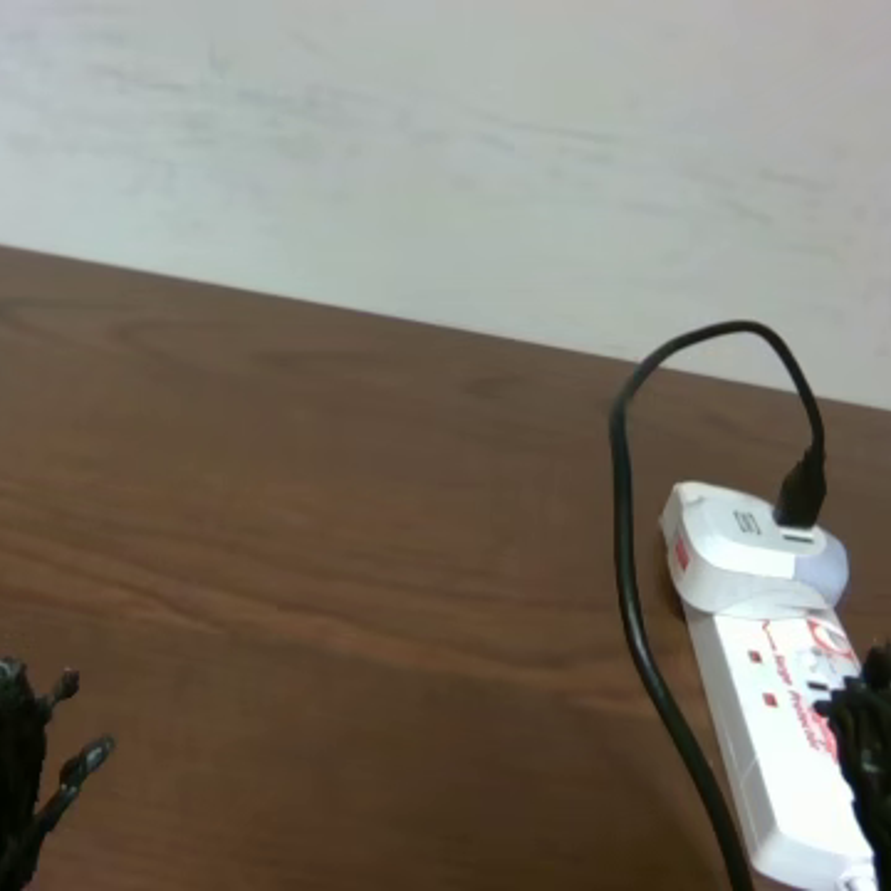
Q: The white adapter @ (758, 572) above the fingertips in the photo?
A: yes
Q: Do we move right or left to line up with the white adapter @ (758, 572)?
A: right
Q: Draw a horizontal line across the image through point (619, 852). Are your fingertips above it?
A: yes
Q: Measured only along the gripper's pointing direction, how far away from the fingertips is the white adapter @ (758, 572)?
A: approximately 219 millimeters
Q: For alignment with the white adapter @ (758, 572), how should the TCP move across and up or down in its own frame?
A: right by 140 millimeters / down by 123 millimeters
